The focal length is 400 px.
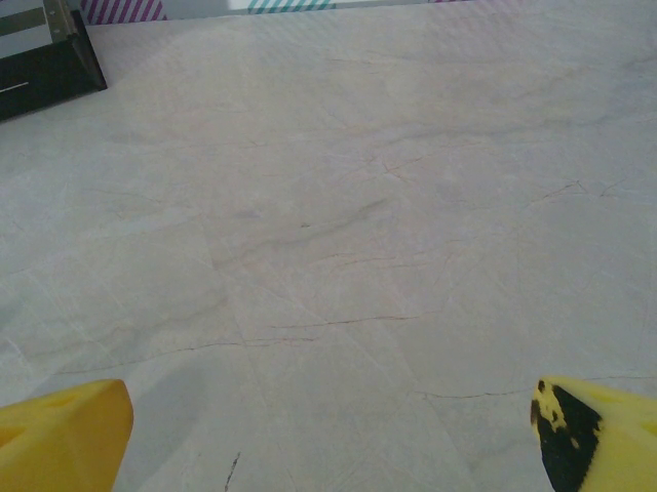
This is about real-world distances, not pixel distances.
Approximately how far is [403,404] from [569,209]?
13.2cm

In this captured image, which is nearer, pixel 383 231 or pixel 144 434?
pixel 144 434

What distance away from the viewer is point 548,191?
21.0cm

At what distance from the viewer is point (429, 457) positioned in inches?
5.51

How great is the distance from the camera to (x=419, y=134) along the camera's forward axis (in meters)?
0.248

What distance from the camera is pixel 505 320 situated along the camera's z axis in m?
0.168

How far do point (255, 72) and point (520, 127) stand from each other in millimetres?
196

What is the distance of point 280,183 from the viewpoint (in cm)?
23.1

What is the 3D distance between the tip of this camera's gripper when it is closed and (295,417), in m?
0.067

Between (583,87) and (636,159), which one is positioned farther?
(583,87)

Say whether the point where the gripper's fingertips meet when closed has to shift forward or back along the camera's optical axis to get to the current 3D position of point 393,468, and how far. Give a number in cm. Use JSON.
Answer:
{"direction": "forward", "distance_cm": 4.6}

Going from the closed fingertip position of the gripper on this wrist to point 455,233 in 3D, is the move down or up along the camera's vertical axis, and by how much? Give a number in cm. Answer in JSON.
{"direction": "up", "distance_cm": 4.2}

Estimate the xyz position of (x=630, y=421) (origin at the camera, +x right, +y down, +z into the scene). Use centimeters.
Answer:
(5.2, 3.0, 6.8)

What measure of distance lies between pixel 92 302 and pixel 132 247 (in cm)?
3.4

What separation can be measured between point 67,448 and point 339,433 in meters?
0.097

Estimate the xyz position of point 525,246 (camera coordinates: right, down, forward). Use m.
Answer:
(0.095, 0.000, 0.190)

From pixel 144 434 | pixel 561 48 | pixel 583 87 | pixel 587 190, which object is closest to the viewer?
pixel 144 434

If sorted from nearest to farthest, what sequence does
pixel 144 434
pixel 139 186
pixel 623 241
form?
pixel 144 434
pixel 623 241
pixel 139 186

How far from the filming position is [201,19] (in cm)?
38.4

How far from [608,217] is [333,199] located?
0.450ft

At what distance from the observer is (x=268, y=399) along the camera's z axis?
0.516 ft

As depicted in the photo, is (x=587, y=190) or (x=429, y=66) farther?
(x=429, y=66)

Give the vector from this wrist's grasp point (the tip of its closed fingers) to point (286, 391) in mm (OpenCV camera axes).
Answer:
(-16, 22, 66)

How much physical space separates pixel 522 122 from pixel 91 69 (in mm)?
312

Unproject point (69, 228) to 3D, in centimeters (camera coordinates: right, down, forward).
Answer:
(-14.3, -1.1, 22.6)

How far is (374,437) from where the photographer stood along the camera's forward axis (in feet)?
0.477

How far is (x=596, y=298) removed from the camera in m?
0.171
